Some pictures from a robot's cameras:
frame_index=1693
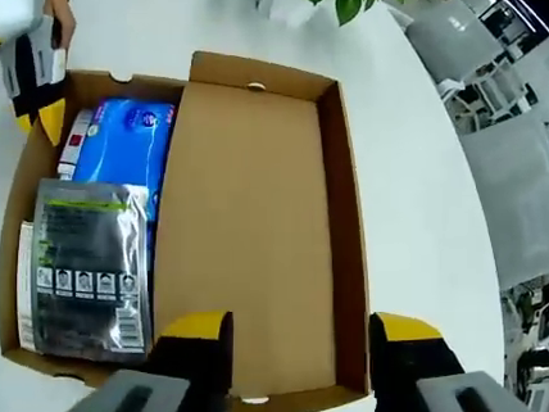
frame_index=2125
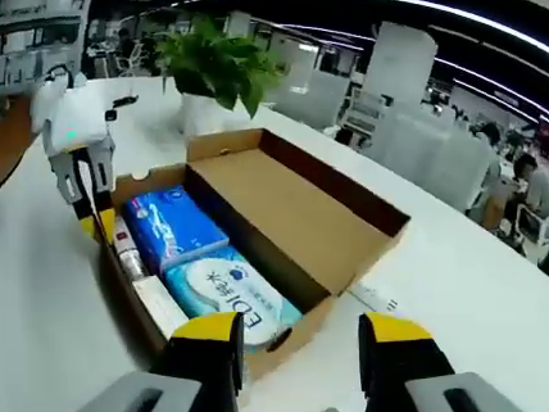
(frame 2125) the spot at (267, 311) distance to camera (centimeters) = 24.6
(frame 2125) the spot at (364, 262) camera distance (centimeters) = 28.8
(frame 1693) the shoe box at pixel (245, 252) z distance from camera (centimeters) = 21.8
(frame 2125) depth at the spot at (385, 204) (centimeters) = 35.0
